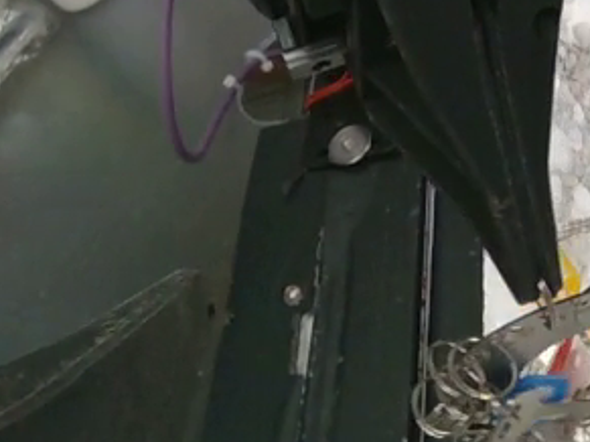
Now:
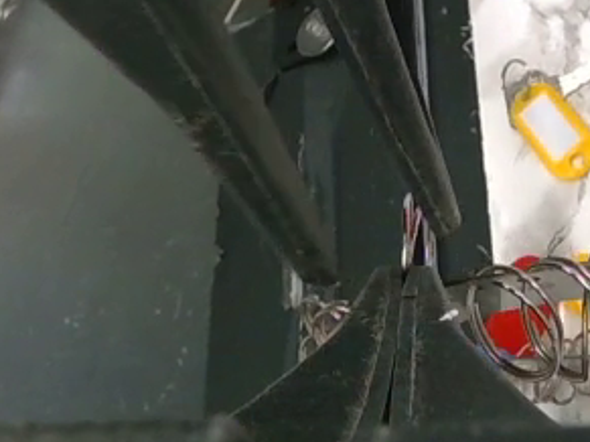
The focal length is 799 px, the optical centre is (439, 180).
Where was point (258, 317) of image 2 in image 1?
[261, 378]
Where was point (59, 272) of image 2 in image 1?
[53, 309]
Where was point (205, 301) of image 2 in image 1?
[209, 356]
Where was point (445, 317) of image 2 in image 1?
on the gripper
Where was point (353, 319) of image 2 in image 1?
on the gripper
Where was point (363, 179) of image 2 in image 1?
[374, 276]
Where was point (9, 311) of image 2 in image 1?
out of view
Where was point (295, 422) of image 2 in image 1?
on the gripper
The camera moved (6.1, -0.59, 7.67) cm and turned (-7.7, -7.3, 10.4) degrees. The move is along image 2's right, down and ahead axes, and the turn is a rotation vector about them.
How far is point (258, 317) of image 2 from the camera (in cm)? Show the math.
Match in image 1: (261, 378)
Lens distortion: small
Corrected for the turn = (261, 378) rotated by (7.7, 7.3, -10.4) degrees = (395, 284)
Shift in x = 395 - 258 = 137 px
Pixels from centre = 395 - 439 = -44 px
Depth = (focal length · move right - pixels from centre · move ahead) / shift = (799 · 6.1 - (-44) · 7.67) / 137 = (4873.9 - (-337.48)) / 137 = 5211.38 / 137 = 38.0 cm
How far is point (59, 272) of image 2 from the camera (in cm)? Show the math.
Match in image 1: (53, 309)
Lens distortion: small
Corrected for the turn = (53, 309) rotated by (7.7, 7.3, -10.4) degrees = (195, 251)
Shift in x = 195 - 59 = 136 px
Pixels from centre = 195 - 439 = -244 px
Depth = (focal length · move right - pixels from centre · move ahead) / shift = (799 · 6.1 - (-244) · 7.67) / 136 = (4873.9 - (-1871.48)) / 136 = 6745.38 / 136 = 49.6 cm
